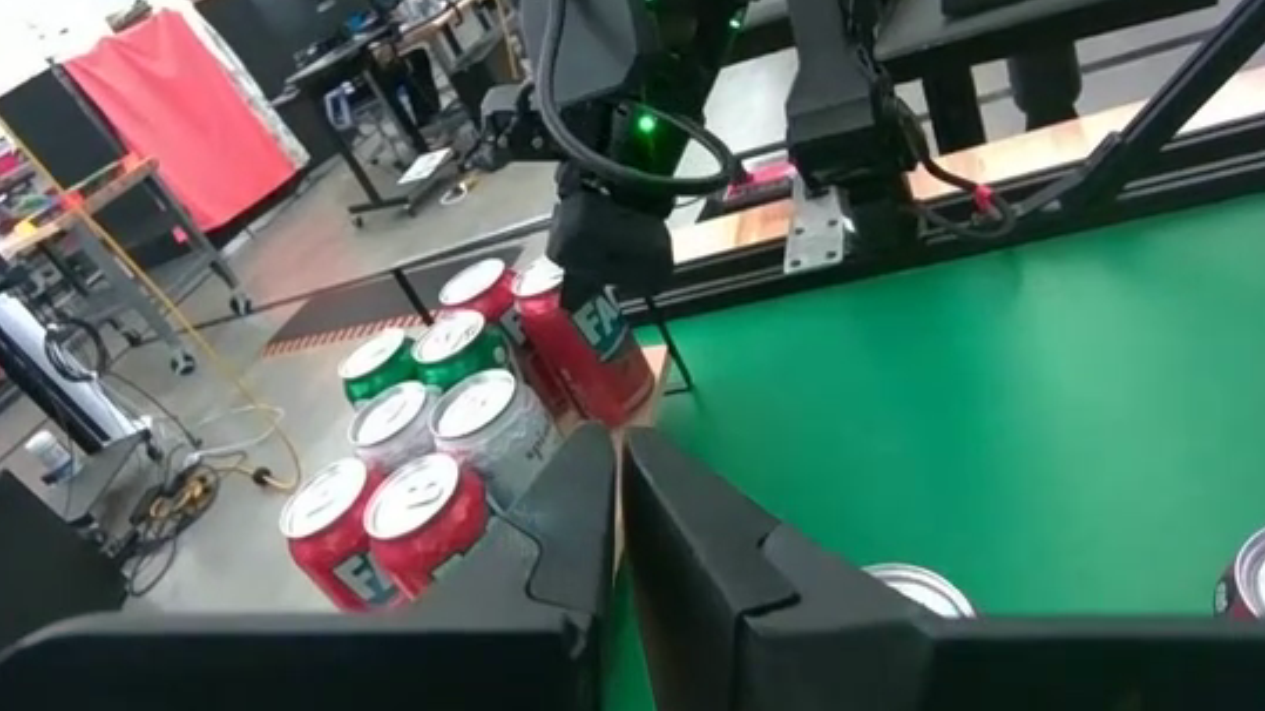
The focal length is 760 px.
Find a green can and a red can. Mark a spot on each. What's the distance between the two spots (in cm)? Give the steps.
Green can: at (458, 348), depth ≈ 48.2 cm
Red can: at (583, 341), depth ≈ 51.9 cm
Difference across the image ≈ 8.0 cm
Depth difference = 51.9 - 48.2 = 3.7 cm
Total distance = sqrt(difference across the image^2 + depth difference^2) = sqrt(8.0^2 + 3.7^2) = 8.8 cm
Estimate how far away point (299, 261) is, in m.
4.585
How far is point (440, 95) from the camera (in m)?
4.830
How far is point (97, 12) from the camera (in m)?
5.063
